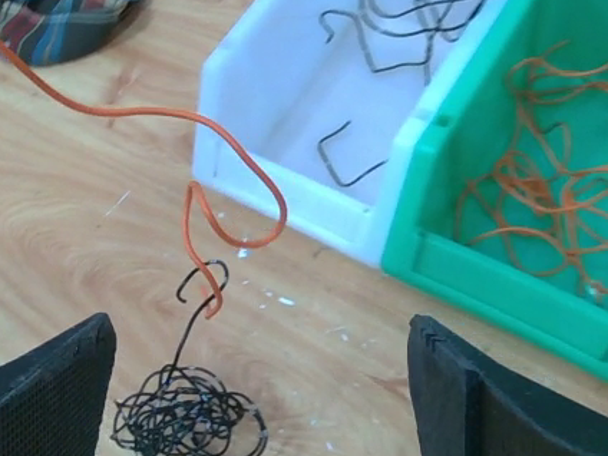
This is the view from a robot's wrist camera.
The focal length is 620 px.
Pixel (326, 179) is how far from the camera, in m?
0.360

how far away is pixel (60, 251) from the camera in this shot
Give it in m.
0.379

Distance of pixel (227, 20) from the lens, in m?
0.443

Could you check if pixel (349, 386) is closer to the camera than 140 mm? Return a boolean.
False

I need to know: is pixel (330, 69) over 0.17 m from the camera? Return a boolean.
True

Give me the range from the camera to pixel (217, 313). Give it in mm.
338

